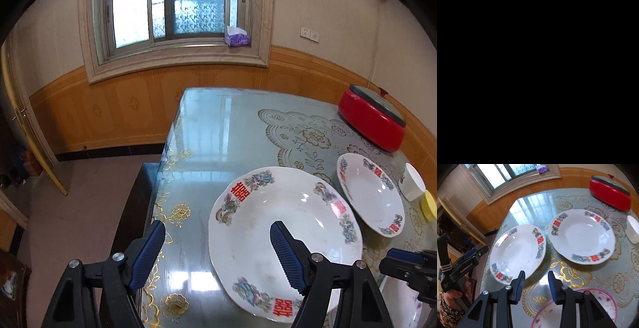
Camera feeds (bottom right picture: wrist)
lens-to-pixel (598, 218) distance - 6.8 inches
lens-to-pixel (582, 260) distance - 5.5 inches
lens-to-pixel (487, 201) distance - 40.9 inches
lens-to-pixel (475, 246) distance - 88.8 inches
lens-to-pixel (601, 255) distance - 5.2 inches
